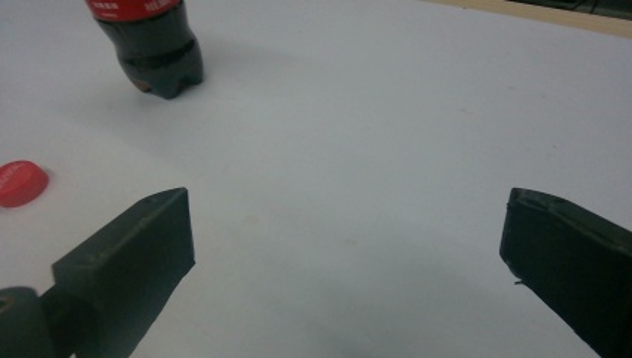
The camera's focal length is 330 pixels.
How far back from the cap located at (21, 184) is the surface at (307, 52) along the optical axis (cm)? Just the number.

10

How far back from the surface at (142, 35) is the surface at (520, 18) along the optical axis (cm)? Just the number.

10

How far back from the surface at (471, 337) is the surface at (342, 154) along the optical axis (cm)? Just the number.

7

